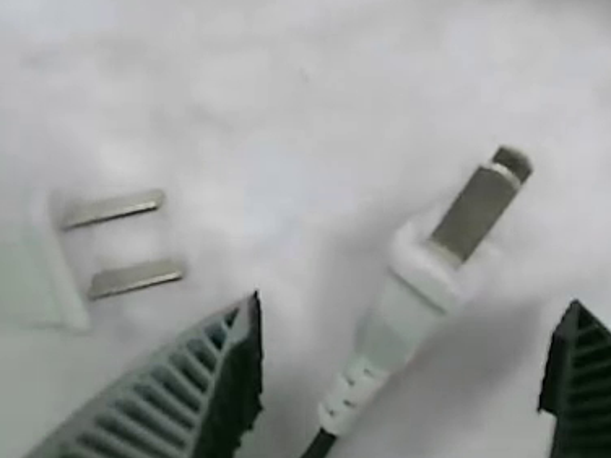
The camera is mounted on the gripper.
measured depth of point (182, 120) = 0.11 metres
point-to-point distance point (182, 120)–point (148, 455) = 0.05 metres
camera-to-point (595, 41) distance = 0.11 metres
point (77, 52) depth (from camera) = 0.11 metres
